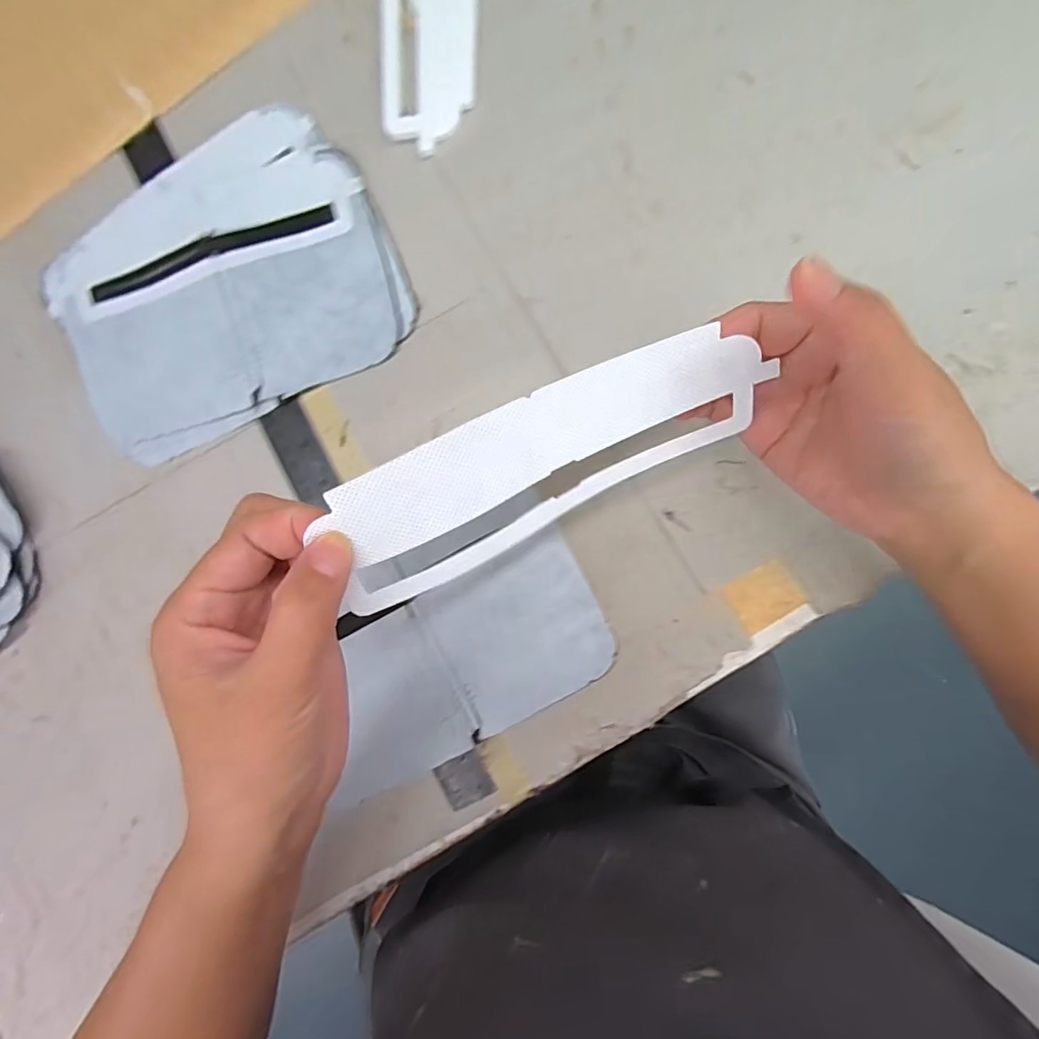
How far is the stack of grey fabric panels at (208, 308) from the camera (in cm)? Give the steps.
Edges: (72, 353), (378, 208)
Physical size ≈ 19.9 cm
Size in the image = √((378 - 72)² + (353 - 208)²) = 339 px
Focal length ≈ 530 px
Distance = focal length × physical size / size in the image = 530 × 19.9 / 339 = 31.1 cm
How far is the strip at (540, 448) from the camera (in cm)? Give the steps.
Edges: (354, 568), (776, 361)
Physical size ≈ 17.7 cm
Size in the image = √((776 - 354)² + (568 - 361)²) = 470 px
Distance = focal length × physical size / size in the image = 530 × 17.7 / 470 = 20.0 cm
